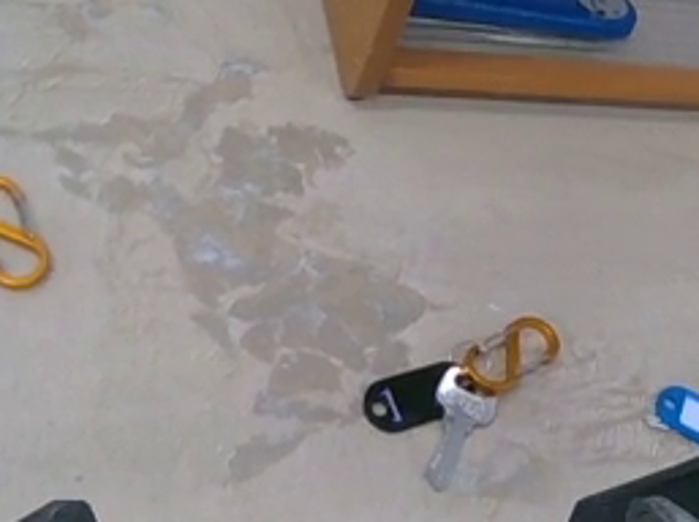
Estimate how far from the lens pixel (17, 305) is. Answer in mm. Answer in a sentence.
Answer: It's 401 mm away.
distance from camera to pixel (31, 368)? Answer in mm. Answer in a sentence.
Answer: It's 389 mm away.
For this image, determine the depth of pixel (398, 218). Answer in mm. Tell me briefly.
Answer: Close to 468 mm.
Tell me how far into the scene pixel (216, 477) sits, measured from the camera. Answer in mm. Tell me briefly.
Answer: Approximately 382 mm.
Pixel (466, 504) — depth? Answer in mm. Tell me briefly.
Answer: Estimated at 400 mm.
